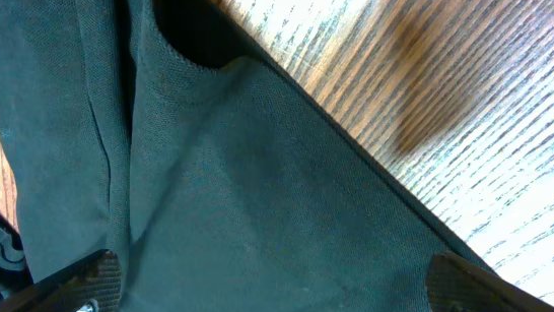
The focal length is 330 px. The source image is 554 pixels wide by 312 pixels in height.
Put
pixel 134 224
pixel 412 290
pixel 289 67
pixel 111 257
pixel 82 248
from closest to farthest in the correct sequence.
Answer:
1. pixel 111 257
2. pixel 289 67
3. pixel 412 290
4. pixel 134 224
5. pixel 82 248

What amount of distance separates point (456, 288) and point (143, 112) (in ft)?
0.416

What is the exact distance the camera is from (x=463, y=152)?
0.376 feet

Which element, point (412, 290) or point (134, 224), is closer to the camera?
point (412, 290)

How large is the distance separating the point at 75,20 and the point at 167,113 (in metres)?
0.057

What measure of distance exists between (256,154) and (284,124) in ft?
0.064

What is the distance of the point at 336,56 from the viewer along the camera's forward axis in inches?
4.42

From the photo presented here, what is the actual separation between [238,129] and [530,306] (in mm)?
103

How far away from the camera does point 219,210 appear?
6.29 inches

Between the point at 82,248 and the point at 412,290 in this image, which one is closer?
the point at 412,290

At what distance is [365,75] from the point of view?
0.368 ft

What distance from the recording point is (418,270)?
0.459ft

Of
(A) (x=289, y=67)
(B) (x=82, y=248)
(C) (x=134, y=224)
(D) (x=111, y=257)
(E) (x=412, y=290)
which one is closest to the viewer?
(D) (x=111, y=257)

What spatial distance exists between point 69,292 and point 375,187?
103mm

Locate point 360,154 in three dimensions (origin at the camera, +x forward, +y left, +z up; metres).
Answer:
(0.126, -0.032, 0.000)

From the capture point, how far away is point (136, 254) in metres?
0.199

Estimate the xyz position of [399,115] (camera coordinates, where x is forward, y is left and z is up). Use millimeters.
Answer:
(115, -43, 14)

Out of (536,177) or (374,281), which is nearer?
(536,177)

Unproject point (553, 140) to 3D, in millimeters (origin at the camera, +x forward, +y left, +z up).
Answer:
(104, -87, 5)

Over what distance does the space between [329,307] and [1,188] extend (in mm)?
227

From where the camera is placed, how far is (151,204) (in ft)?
0.563

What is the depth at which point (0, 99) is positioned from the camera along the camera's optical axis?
174 millimetres

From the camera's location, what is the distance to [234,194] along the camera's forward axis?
0.151 metres
